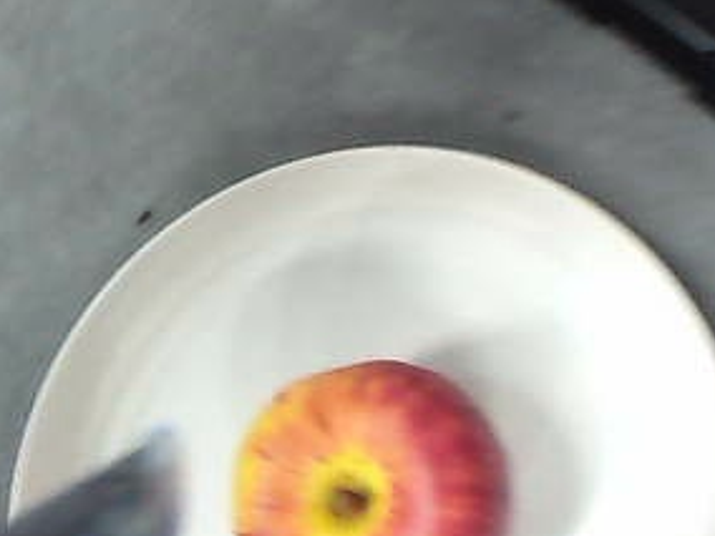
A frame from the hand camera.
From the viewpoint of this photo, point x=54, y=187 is 386 millimetres away.
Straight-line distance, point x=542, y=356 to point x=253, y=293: 92 millimetres.
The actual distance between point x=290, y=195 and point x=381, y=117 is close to 42 millimetres.
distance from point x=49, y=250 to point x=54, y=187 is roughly 22 millimetres
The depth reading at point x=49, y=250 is 379 millimetres.
